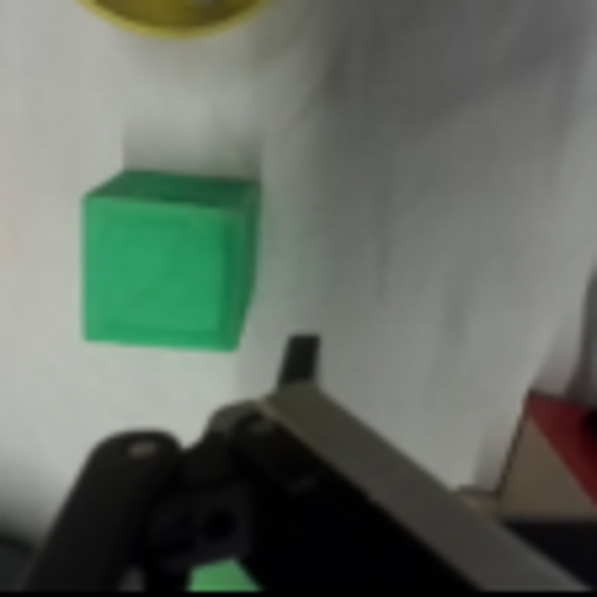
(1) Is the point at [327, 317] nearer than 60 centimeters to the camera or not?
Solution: yes
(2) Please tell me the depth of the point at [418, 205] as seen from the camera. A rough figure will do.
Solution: 28 centimeters
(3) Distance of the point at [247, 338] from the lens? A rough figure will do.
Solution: 30 centimeters
